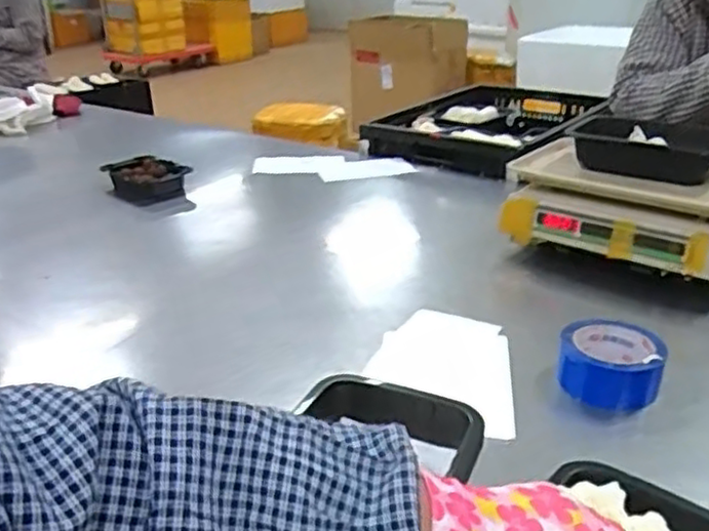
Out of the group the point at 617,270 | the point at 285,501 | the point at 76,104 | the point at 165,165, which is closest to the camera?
the point at 285,501

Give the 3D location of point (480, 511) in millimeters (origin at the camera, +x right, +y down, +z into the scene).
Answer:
(71, 139, 399)

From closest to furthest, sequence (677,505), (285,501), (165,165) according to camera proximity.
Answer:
(285,501) < (677,505) < (165,165)

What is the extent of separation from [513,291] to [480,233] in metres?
0.15

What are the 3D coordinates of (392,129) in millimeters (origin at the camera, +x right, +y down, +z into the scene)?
(85, -307, 1584)

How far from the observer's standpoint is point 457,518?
1.285ft

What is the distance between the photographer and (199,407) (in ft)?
1.16

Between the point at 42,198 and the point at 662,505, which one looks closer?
the point at 662,505

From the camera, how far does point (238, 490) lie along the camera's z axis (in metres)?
0.35

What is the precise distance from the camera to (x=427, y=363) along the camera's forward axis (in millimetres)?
857

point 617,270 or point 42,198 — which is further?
point 42,198

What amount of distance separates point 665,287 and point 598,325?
8.62 inches

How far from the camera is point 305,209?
1332 millimetres

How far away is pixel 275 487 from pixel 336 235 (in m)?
0.85

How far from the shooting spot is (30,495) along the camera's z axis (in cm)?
28.1

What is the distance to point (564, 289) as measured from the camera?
3.433ft

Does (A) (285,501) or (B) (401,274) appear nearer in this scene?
(A) (285,501)

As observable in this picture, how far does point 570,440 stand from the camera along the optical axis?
0.73m

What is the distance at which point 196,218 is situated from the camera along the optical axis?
127.2cm

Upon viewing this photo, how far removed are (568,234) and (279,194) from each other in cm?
60.0

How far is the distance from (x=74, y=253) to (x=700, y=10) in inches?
51.18

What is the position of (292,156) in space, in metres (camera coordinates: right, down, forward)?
(-0.138, -0.244, 1.550)

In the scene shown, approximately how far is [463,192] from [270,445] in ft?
3.53
